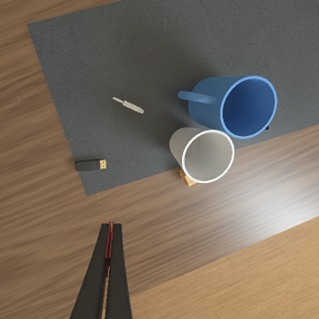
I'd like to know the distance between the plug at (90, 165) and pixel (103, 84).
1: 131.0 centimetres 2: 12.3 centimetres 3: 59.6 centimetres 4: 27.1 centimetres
2
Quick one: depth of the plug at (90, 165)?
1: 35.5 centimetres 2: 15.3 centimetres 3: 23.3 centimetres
1
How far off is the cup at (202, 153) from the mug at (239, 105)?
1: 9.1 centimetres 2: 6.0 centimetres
1
